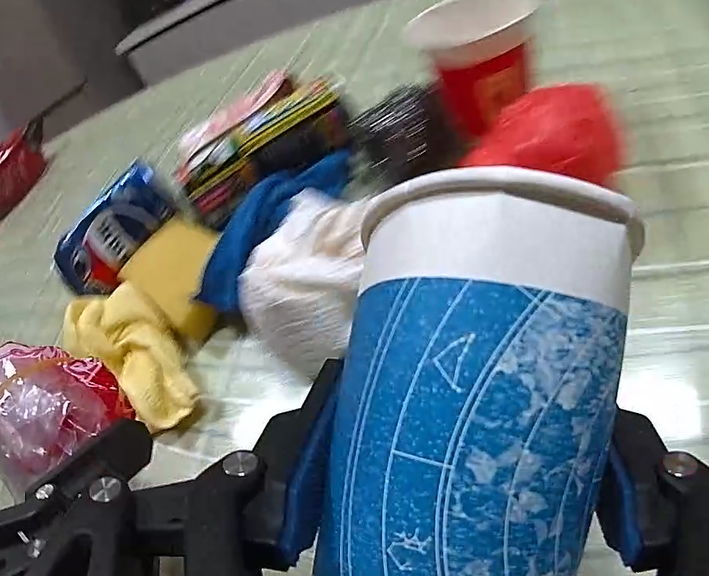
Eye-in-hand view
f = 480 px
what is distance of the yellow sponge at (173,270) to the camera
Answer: around 29.2 cm
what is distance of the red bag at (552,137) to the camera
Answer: around 18.9 cm
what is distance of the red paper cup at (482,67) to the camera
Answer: around 22.9 cm
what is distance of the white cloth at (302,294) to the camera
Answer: around 21.1 cm
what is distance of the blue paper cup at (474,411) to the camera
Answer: around 7.3 cm
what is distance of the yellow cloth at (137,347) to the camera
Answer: around 26.1 cm
